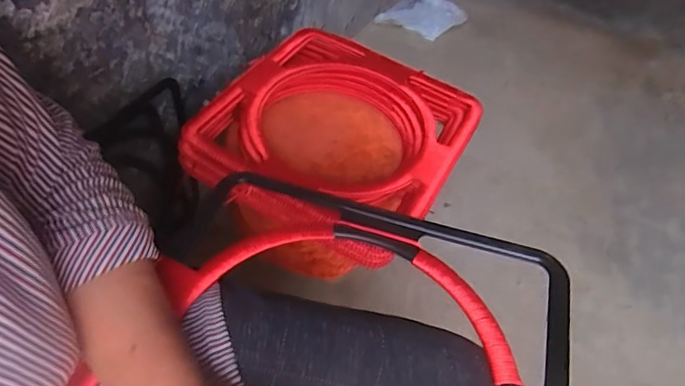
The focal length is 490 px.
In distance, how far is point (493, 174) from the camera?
1129 millimetres

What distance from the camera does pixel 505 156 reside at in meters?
1.165

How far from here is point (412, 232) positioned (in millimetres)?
445

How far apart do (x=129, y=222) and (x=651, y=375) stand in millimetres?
890

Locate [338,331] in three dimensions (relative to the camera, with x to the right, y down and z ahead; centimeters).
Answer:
(-0.3, 10.0, 35.8)

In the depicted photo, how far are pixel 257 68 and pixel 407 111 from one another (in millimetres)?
238

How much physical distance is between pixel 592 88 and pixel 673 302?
0.623 metres

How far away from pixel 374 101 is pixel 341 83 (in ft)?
0.201

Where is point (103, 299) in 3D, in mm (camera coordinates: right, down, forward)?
(-157, 70, 318)

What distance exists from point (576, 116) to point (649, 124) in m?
0.183

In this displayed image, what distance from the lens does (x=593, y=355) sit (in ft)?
2.812

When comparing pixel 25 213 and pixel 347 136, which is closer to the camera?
pixel 25 213

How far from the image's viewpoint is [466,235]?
0.441 meters

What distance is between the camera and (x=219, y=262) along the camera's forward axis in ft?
1.328

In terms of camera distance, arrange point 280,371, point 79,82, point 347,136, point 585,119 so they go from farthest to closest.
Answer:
point 585,119 → point 347,136 → point 79,82 → point 280,371

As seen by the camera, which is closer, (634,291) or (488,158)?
(634,291)

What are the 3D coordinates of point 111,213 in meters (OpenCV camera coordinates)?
(-0.165, 0.015, 0.343)

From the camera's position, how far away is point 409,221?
44.6cm

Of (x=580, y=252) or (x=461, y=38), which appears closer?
(x=580, y=252)

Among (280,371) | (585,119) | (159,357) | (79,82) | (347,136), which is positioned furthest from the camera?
(585,119)

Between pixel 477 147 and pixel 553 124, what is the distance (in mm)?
281

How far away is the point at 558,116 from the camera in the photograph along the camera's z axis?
52.22 inches

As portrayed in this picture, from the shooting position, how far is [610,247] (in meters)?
1.009
